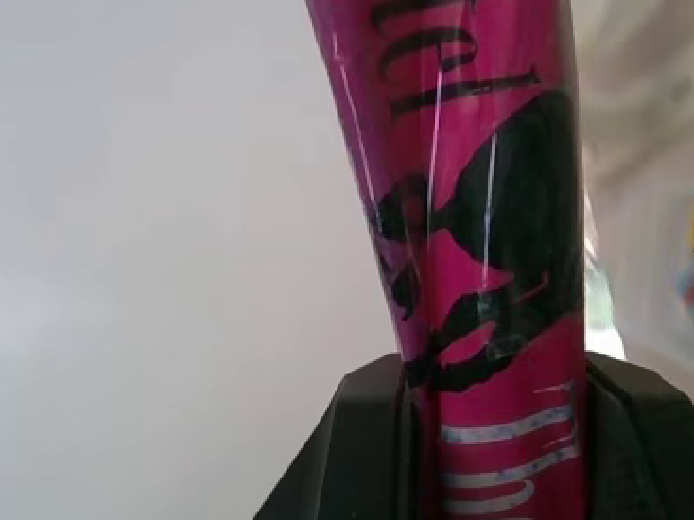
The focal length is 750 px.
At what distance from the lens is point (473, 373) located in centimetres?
7.2

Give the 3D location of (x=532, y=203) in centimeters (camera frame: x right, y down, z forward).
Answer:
(1.7, -0.5, 6.8)

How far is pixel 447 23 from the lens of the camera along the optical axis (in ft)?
0.220

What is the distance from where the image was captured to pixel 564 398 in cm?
7.4

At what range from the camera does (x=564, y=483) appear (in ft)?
0.249

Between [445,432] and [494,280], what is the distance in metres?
0.017

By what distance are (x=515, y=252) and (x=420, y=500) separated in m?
0.030

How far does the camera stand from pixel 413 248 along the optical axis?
0.072 meters

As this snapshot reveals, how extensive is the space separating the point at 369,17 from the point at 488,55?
11mm

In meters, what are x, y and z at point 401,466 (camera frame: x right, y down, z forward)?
(0.005, 0.019, 0.068)

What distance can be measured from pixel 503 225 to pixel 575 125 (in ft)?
0.044

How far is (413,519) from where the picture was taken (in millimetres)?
64

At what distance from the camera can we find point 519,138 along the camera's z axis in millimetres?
67

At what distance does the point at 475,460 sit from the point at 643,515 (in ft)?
0.057

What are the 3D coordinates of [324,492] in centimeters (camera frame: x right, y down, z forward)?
(-0.2, 2.1, 6.6)

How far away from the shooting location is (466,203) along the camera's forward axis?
0.223 ft

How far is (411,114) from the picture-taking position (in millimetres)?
68
